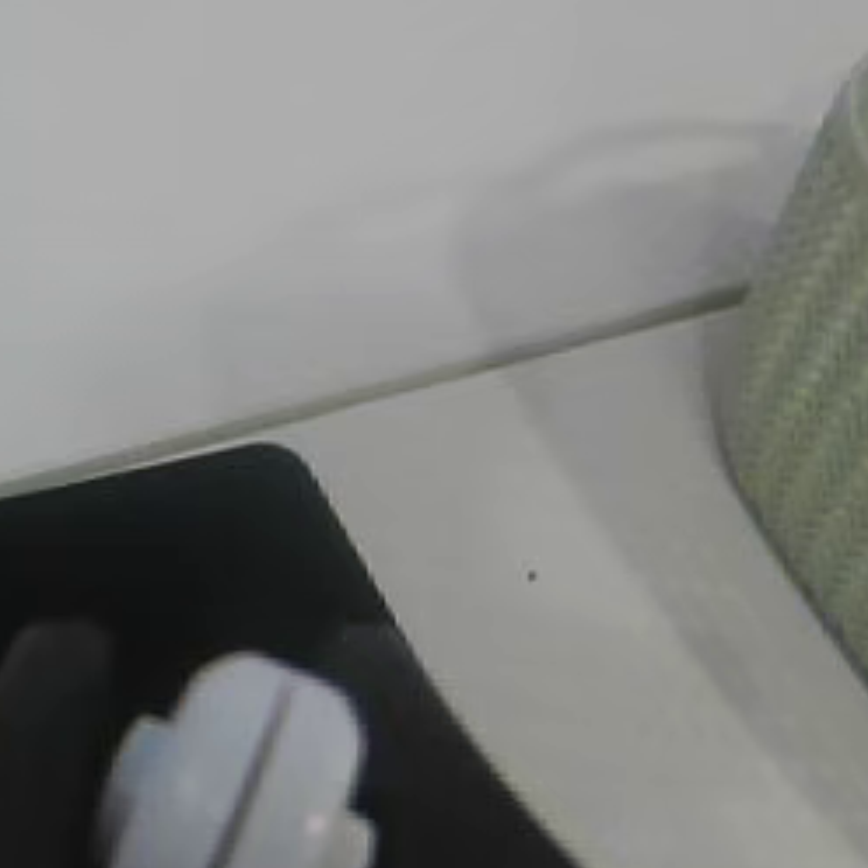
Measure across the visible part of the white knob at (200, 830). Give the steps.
Real size ≈ 1.4 cm
Opposite edges: (103, 841), (350, 814)
Apparent size = √((350 - 103)² + (841 - 814)²) = 248 px
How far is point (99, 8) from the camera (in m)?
0.448
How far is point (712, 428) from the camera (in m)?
0.390
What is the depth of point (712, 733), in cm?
33.6
